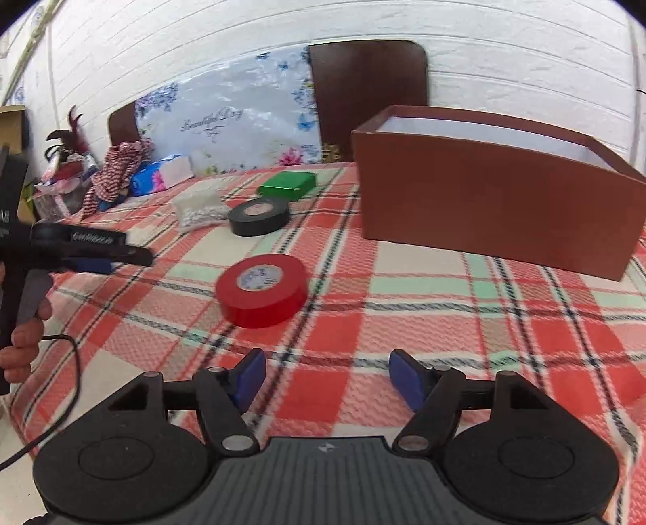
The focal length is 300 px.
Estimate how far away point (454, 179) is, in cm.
21.2
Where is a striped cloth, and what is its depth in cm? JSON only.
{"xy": [117, 170], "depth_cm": 53.1}
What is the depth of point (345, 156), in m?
0.532
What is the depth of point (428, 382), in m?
0.098
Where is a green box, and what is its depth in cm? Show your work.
Location: (288, 185)
Edges: (259, 186), (315, 186)
Span in pixels = 315 - 259 = 56 px
Real span: about 8.0 cm
Distance = focal length * real span / span in pixels = 300 * 8.0 / 56 = 42.9 cm
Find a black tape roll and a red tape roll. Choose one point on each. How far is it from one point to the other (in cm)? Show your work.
Black tape roll: pixel (259, 217), depth: about 32.3 cm
Red tape roll: pixel (261, 296), depth: about 20.2 cm
Gap across the image: about 8.8 cm
Depth gap = 32.3 - 20.2 = 12.1 cm
Total distance = sqrt(gap across the image^2 + depth gap^2) = sqrt(8.8^2 + 12.1^2) = 15.0 cm
